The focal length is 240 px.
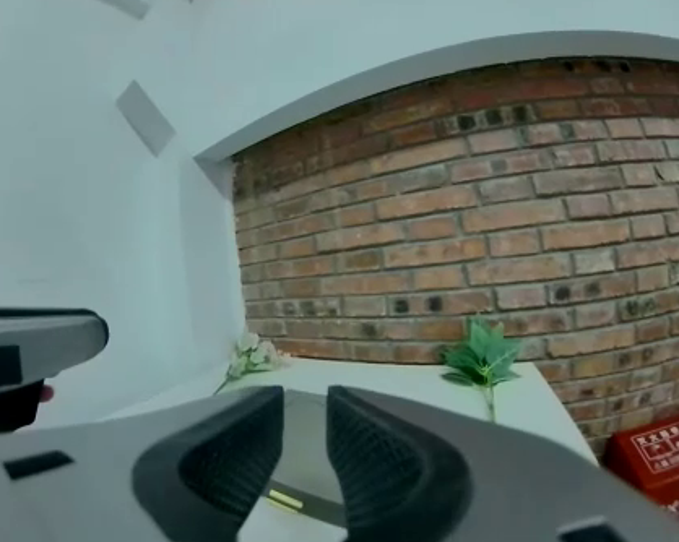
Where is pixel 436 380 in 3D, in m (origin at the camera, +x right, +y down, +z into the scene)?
(0.208, 0.230, 0.487)

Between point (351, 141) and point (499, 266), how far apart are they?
0.472 meters

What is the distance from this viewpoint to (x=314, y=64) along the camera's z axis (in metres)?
0.467

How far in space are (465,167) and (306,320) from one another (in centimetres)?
56.3

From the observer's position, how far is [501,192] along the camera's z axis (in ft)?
1.600

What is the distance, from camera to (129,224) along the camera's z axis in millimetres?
567

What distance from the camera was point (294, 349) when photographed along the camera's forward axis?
0.705 meters

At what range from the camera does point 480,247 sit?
1.685 feet

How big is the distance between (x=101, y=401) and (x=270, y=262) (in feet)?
2.096

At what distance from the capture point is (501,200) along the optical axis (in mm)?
489

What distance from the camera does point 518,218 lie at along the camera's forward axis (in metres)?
0.477

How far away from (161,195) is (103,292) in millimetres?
348

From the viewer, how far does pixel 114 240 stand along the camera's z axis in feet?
1.716

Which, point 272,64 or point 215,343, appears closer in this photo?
point 272,64

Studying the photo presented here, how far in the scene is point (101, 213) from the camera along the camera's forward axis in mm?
488

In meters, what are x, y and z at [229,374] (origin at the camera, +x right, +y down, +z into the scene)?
(-0.265, 0.259, 0.540)

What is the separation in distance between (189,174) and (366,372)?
0.758 meters

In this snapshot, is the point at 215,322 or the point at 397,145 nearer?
the point at 397,145

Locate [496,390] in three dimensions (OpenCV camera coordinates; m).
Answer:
(0.297, 0.220, 0.401)

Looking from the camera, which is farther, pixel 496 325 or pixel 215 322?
pixel 215 322

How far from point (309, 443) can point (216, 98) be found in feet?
2.867
